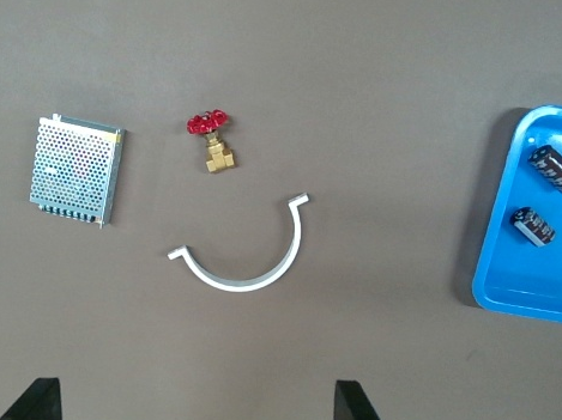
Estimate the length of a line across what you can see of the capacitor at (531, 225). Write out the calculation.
True size ~ 5.4 cm
Edge pixels: (517, 211), (548, 242)
Size in the image = sqrt((548 - 517)**2 + (242 - 211)**2) = 44 px
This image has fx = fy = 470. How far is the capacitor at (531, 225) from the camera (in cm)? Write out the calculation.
Depth = focal length * true size / size in the image = 470 * 5.4 / 44 = 57.7 cm
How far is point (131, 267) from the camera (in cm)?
64.8
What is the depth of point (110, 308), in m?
0.663
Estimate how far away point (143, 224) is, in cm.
63.4
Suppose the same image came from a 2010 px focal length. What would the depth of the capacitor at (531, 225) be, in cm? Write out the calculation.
Depth = focal length * true size / size in the image = 2010 * 5.4 / 44 = 246.7 cm
